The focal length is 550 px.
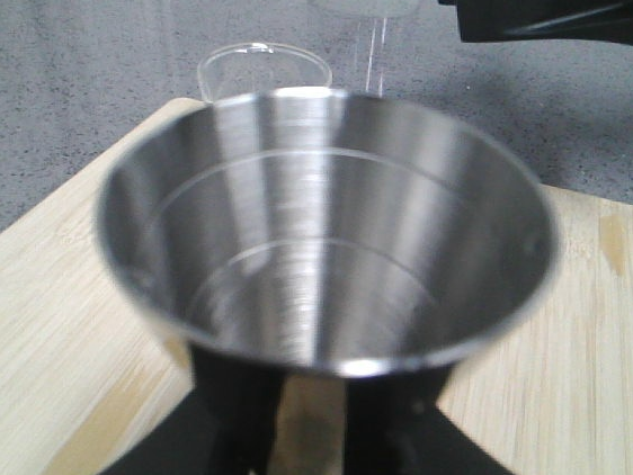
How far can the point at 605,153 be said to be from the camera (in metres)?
0.331

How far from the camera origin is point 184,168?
94 mm

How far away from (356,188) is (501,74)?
13.38 inches

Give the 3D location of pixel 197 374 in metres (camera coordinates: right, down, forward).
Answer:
(-0.013, 0.015, 0.062)

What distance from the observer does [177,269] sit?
9.7 cm

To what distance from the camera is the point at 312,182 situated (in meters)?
0.109

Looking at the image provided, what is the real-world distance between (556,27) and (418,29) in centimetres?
27.5

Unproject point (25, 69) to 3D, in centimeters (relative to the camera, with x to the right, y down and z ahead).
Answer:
(-19.2, -11.1, 36.2)

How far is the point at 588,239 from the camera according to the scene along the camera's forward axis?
23.9cm

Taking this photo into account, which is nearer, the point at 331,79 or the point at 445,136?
the point at 445,136

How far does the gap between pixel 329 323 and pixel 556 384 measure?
9.9cm

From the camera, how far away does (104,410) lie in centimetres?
16.6

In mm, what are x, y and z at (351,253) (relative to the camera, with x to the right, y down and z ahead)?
(7, 3, 117)

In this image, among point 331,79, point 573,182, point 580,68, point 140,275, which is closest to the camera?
point 140,275

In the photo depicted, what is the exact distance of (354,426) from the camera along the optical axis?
0.219 ft

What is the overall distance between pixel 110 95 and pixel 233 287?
0.276 m

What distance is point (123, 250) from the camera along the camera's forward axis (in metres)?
0.077

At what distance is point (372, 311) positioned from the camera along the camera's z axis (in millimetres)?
119

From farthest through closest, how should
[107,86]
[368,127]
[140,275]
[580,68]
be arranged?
[580,68]
[107,86]
[368,127]
[140,275]

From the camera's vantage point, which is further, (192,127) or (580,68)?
(580,68)

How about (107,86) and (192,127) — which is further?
(107,86)

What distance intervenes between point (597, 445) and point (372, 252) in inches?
4.15

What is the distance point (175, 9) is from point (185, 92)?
0.490ft
